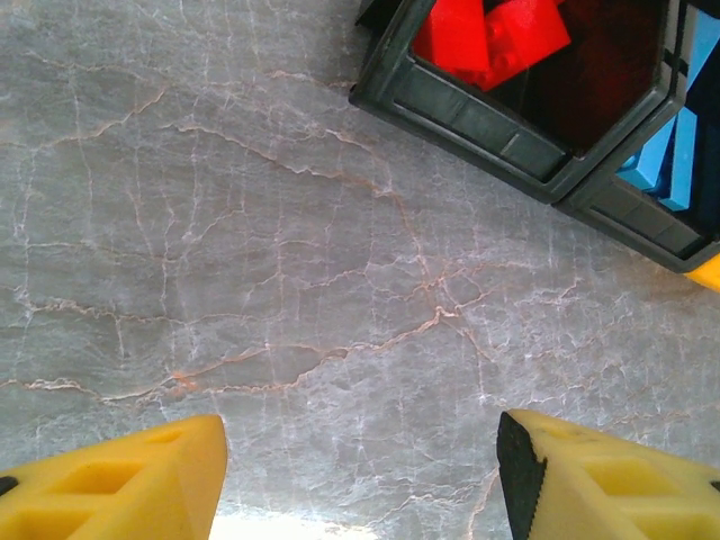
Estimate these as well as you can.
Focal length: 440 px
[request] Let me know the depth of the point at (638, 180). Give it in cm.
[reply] 25.6 cm
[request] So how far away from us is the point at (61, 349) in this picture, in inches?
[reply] 6.0 in
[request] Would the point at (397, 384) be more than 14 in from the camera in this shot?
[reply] no
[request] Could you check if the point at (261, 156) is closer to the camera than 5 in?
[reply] no
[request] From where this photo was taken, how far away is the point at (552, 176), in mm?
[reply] 211 mm
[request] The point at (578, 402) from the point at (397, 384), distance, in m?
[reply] 0.130 m
